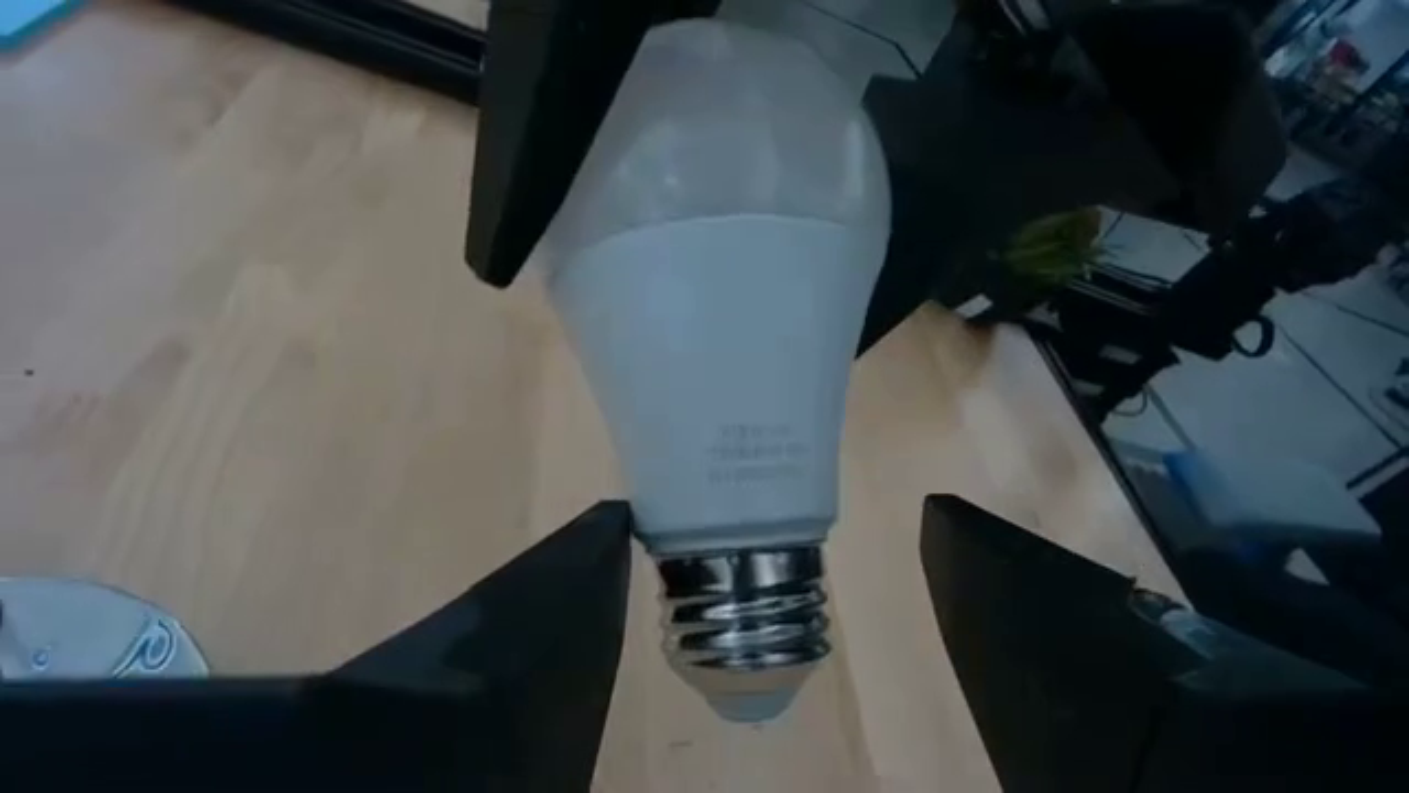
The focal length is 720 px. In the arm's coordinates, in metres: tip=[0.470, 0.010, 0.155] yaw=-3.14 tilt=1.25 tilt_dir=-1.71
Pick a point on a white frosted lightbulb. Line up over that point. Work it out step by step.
White frosted lightbulb: pixel (716, 331)
Where the gripper would land: (775, 527)
Offset right in the image ≈ -0.020 m
Offset up in the image ≈ 0.008 m
Image right, in the arm's axes = (cos(yaw), sin(yaw)) = (cos(-3.14), sin(-3.14)) = (-1.000, -0.002)
Image up, in the arm's axes = (-sin(yaw), cos(yaw)) = (0.002, -1.000)
Move = offset right × image right + offset up × image up = -0.020 × (-1.000, -0.002) + 0.008 × (0.002, -1.000) = (0.020, -0.008) m
New position = tip + move = (0.470, 0.010) + (0.020, -0.008) = (0.490, 0.002) m
Length of the move = √(0.020² + (-0.008)²) = 0.022 m
Lined up before the move (within 0.02 m)? 0.022 ≥ 0.02, so no
